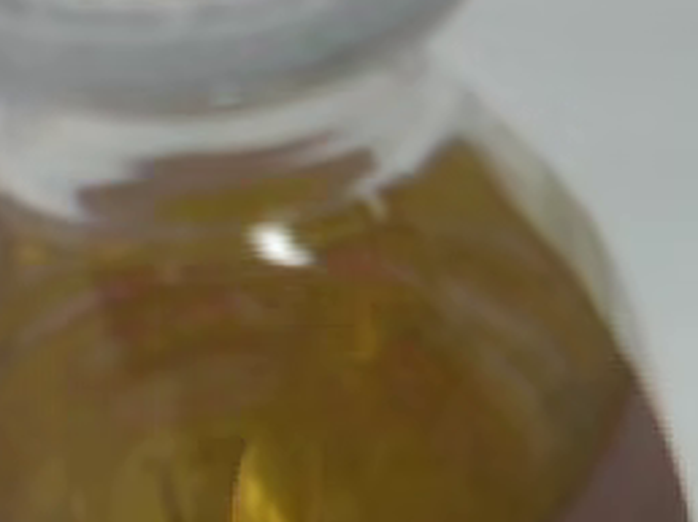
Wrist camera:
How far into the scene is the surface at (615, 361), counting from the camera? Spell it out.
twelve inches
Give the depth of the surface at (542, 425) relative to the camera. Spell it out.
thirteen inches
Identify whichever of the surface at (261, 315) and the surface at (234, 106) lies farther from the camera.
the surface at (234, 106)
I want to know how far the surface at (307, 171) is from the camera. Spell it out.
sixteen inches
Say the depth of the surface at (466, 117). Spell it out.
fifteen inches
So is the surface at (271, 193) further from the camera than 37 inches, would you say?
no
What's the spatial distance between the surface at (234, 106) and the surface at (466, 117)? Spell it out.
three inches
